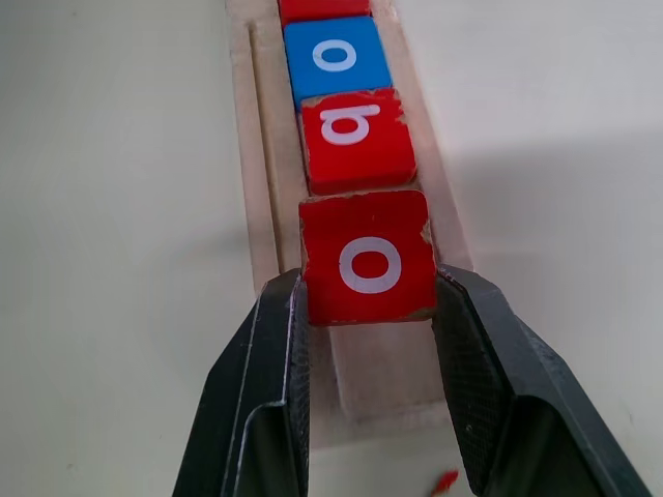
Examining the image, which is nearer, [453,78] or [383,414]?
[383,414]

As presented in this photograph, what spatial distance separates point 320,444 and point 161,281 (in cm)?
6.4

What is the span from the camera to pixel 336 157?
0.121 meters

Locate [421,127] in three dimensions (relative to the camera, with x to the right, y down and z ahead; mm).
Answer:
(30, -38, 131)

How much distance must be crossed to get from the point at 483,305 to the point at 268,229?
6.7 cm

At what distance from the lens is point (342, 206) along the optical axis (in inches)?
4.03

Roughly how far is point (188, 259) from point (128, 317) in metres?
0.023

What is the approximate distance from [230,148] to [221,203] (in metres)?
0.020

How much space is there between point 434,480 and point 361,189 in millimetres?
80

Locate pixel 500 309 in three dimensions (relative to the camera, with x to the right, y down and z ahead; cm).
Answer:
(3.1, 1.1, 7.2)

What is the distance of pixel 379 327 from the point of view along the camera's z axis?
11.2 centimetres

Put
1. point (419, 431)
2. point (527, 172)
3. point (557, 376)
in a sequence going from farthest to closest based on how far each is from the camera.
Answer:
1. point (527, 172)
2. point (419, 431)
3. point (557, 376)

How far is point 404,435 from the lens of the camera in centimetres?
10.3

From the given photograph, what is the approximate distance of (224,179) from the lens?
0.131 m

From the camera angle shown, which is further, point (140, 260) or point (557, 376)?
point (140, 260)

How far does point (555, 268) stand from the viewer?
0.398 ft

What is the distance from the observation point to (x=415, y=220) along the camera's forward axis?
10.0 cm

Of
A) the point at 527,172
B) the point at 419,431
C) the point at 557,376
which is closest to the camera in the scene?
the point at 557,376

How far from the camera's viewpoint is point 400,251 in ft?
0.320

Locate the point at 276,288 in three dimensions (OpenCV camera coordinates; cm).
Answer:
(-1.1, 0.8, 8.6)

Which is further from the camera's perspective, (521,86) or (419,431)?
(521,86)

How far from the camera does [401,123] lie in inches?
4.92

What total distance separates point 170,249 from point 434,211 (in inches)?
3.16
